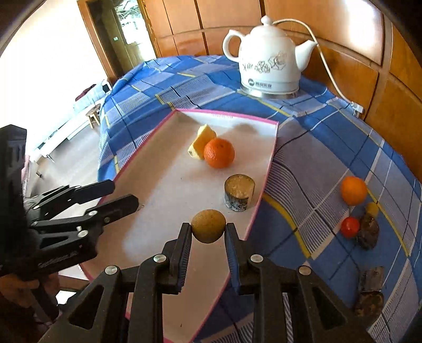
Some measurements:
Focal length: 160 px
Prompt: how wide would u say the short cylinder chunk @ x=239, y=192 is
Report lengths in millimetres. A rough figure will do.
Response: 30

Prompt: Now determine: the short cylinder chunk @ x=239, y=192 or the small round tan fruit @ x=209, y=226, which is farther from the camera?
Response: short cylinder chunk

